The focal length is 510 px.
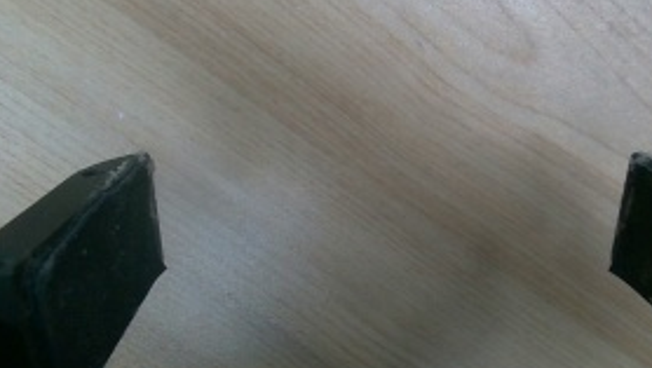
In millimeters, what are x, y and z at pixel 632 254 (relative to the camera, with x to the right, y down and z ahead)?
(53, 12, 85)

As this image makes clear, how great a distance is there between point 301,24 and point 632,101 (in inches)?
2.89

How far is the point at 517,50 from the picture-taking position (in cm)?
10.5

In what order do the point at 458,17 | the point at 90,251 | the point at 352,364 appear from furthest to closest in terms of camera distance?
1. the point at 352,364
2. the point at 458,17
3. the point at 90,251

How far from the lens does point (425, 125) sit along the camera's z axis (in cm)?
11.1

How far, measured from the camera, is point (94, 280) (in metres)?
0.073

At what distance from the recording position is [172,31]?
11.3 centimetres

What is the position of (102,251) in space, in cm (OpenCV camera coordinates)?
(-3.2, 1.0, 7.5)

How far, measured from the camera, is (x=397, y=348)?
4.91 inches

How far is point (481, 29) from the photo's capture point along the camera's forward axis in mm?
105

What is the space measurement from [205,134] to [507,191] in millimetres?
70

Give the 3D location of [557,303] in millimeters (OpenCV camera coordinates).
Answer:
(54, 28, 117)

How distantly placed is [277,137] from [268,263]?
3.1cm

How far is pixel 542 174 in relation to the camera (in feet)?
0.364

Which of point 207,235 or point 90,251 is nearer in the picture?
point 90,251

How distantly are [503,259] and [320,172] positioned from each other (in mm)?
47

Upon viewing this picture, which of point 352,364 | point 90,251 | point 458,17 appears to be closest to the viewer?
point 90,251

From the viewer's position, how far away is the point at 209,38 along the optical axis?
112mm

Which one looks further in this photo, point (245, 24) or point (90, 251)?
point (245, 24)

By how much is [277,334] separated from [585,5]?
0.102m

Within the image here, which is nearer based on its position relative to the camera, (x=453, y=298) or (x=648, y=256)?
(x=648, y=256)

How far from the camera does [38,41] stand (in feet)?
0.384
